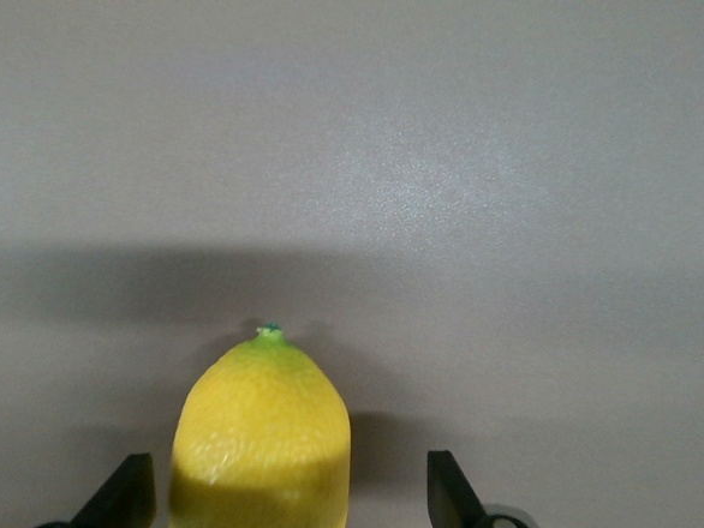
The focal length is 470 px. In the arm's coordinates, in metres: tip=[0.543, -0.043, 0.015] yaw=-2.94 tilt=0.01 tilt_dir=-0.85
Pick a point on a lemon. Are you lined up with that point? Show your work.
Lemon: at (260, 485)
Where the gripper would land: (291, 458)
Error right in the image ≈ -0.006 m
Error up in the image ≈ 0.009 m, after correcting for the viewing angle (in raw pixels, the point is below the landing spot)
Image right, in the arm's axes = (cos(yaw), sin(yaw)) = (cos(-2.94), sin(-2.94)) = (-0.980, -0.200)
Image up, in the arm's axes = (-sin(yaw), cos(yaw)) = (0.200, -0.980)
Move = error right × image right + error up × image up = -0.006 × (-0.980, -0.200) + 0.009 × (0.200, -0.980) = (0.008, -0.008) m
New position = tip + move = (0.543, -0.043) + (0.008, -0.008) = (0.551, -0.051) m
Length of the move = √(0.008² + (-0.008)²) = 0.011 m
Lined up (within 0.02 m)? 0.011 < 0.02, so yes
